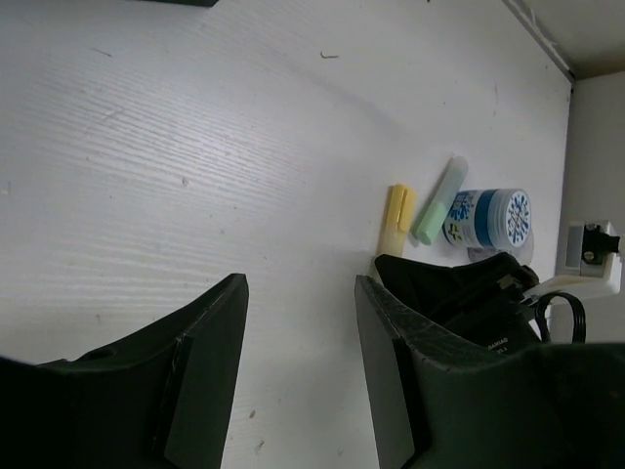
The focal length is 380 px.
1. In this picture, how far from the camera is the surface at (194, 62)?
9.6 inches.
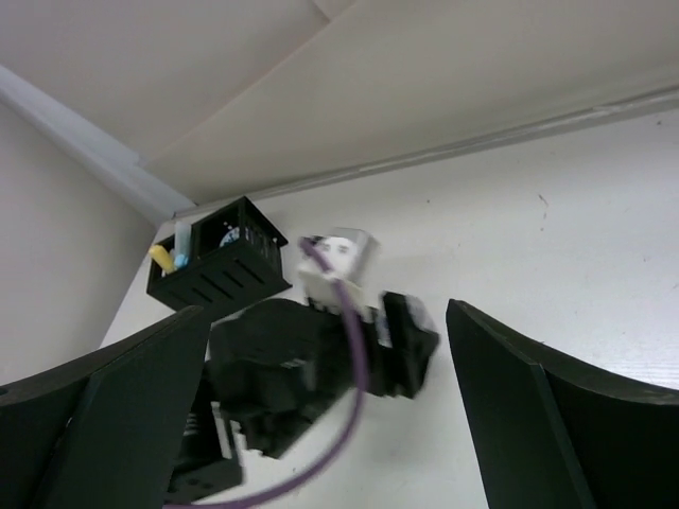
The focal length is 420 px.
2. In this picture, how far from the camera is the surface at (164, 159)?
36.4 inches.
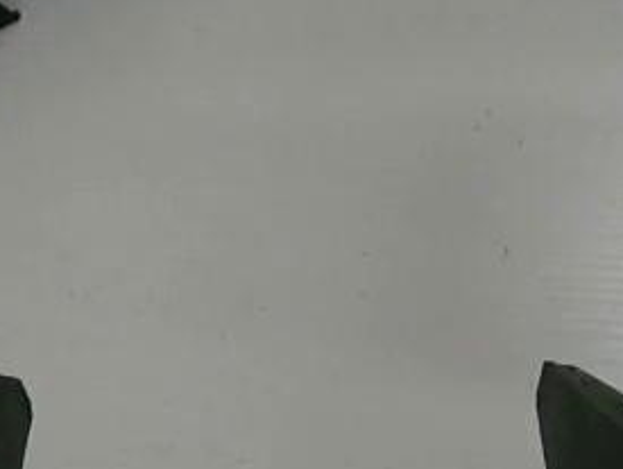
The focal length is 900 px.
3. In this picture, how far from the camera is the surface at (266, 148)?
15.9 inches.
